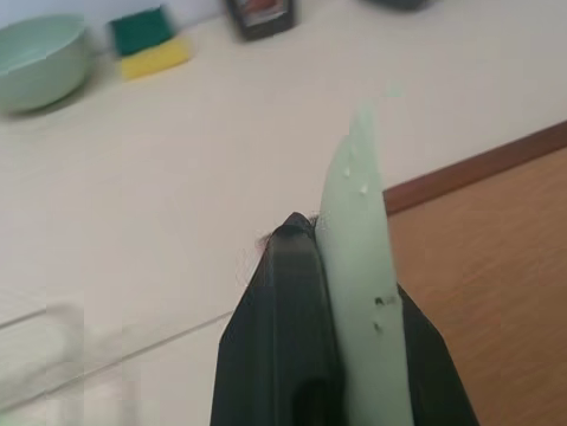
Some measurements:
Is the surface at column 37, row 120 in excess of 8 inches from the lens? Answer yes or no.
yes
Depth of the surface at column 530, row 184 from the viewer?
The surface at column 530, row 184 has a depth from the camera of 25.9 centimeters.
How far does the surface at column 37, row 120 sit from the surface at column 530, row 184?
The direct distance between the surface at column 530, row 184 and the surface at column 37, row 120 works out to 42.7 centimeters.
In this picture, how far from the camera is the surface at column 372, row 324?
The range from the camera to the surface at column 372, row 324 is 6.3 centimeters.
